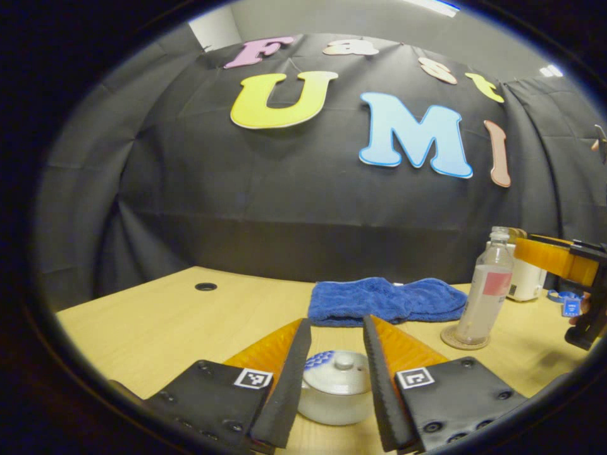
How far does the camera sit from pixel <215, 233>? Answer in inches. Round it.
23 inches
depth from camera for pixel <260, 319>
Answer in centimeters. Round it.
34 centimeters
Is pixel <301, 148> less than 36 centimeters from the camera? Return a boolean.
false
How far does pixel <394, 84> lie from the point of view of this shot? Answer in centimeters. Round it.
53 centimeters
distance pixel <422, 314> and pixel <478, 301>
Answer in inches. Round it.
6 inches
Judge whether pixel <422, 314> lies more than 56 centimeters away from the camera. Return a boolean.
false
